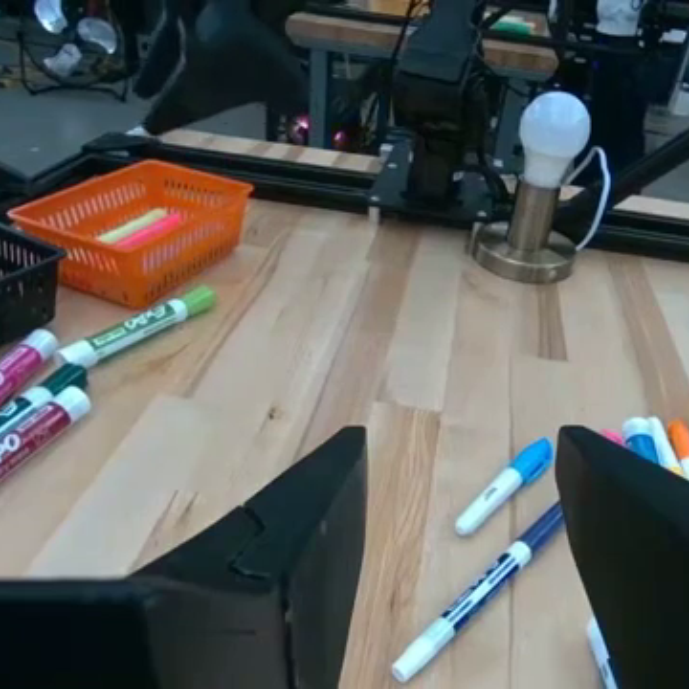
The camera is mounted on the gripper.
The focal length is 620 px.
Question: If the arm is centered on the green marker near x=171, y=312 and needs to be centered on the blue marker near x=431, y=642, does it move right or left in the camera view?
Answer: Right.

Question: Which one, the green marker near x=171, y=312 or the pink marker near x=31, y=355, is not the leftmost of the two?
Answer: The green marker.

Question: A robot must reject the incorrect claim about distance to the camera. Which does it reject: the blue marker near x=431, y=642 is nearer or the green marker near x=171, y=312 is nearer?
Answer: The green marker is nearer.

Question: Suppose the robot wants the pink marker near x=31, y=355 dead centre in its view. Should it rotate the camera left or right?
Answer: Left.

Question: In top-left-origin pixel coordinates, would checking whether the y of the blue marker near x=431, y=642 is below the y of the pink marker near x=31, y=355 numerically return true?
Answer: No.

